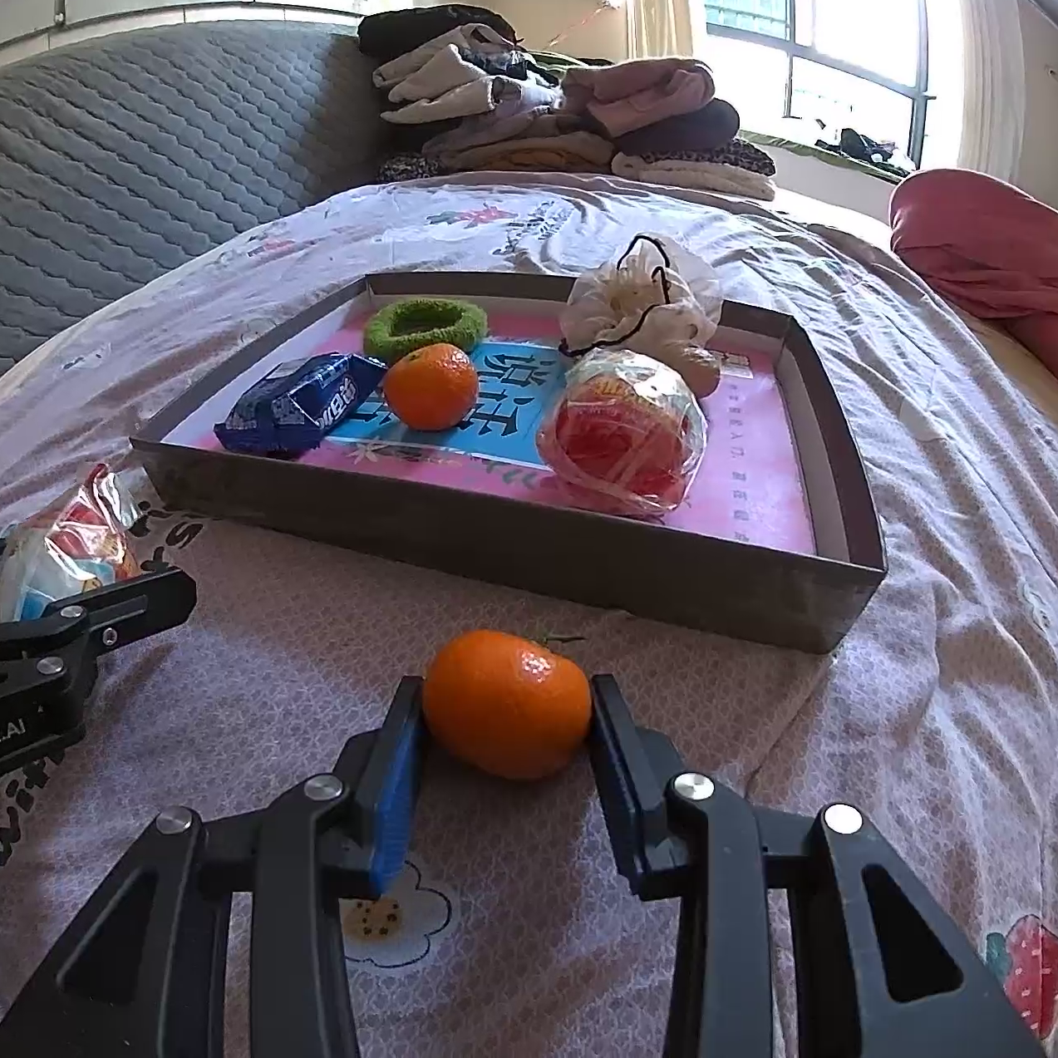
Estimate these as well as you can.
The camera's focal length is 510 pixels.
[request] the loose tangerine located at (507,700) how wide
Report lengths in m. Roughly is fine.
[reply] 0.04 m
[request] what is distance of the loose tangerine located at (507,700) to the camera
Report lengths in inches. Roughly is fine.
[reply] 4 in
